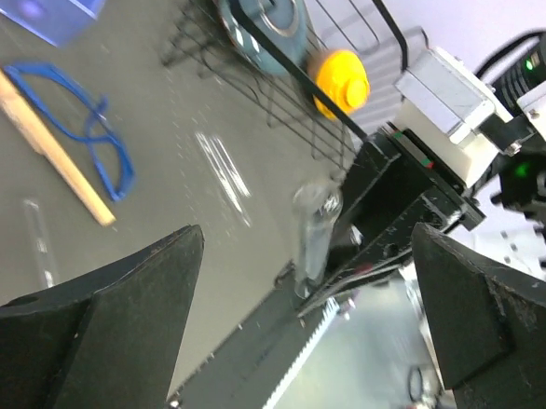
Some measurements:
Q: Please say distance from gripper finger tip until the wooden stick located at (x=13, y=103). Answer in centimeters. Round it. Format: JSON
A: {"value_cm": 31}
